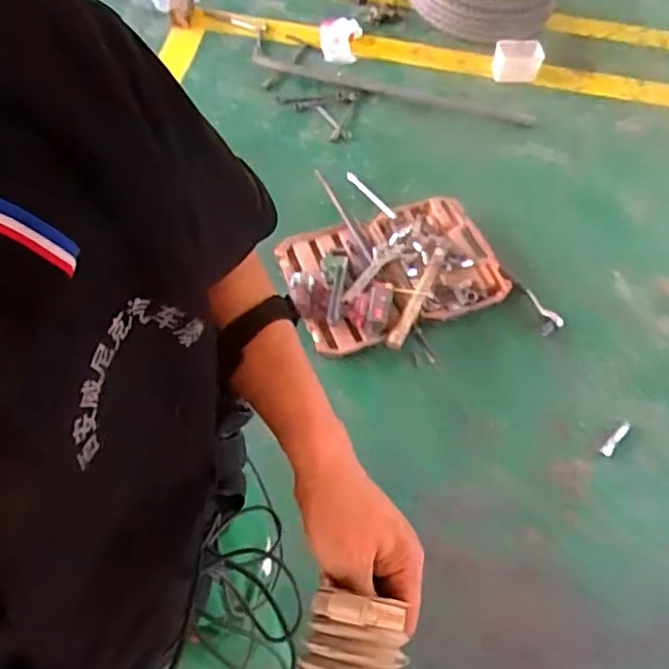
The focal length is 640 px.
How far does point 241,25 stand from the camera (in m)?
2.152

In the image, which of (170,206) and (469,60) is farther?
(469,60)

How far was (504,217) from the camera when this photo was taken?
1.862m

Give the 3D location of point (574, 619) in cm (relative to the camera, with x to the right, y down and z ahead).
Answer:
(51.4, 61.0, 136.6)

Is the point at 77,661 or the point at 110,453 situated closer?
the point at 110,453

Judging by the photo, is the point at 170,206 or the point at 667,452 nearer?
the point at 170,206

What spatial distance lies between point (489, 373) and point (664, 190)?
84.2 cm

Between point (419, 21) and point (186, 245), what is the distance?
2.152 metres

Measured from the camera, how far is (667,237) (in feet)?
6.048

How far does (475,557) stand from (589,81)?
1.586 meters

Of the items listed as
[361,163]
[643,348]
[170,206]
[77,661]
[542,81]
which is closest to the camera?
[170,206]

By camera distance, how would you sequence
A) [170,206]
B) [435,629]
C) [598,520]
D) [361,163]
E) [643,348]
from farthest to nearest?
[361,163], [643,348], [598,520], [435,629], [170,206]

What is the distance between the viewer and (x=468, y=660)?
132.5 centimetres

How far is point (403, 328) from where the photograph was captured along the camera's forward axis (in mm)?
1581

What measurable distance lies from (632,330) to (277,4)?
1.559 metres

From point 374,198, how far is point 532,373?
67.3 cm

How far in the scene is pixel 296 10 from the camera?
2.169 meters

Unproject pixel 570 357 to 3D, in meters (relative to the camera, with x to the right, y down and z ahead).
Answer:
(0.620, 0.060, 1.674)

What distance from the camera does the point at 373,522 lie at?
0.396 m

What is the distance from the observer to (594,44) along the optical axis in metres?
2.262

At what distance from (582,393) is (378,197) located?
0.784 m

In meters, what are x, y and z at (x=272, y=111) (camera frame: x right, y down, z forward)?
(-0.192, -0.698, 1.998)

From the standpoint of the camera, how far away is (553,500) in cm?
148.9
